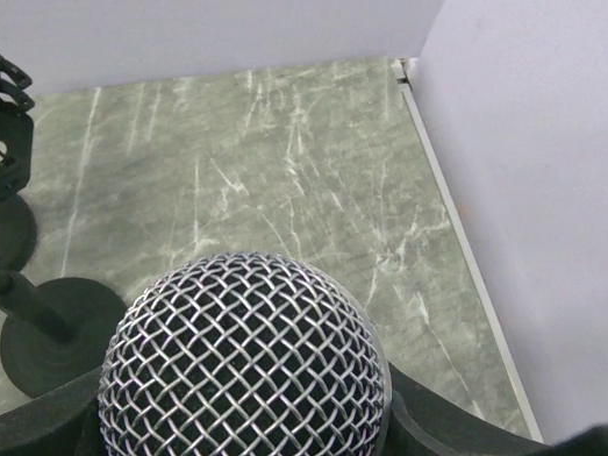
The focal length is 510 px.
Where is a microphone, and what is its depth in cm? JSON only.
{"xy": [243, 389], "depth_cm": 7.5}
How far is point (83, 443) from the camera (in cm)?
7.1
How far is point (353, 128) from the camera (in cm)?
54.3
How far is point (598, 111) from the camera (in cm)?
36.6
